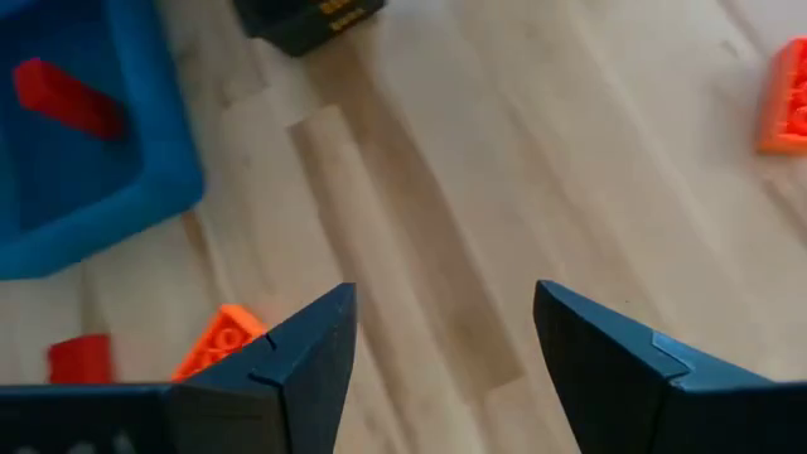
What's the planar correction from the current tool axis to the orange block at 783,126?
206 millimeters right, 27 millimeters up

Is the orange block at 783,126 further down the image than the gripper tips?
no

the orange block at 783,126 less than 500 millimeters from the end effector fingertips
yes

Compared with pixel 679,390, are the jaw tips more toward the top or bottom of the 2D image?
top

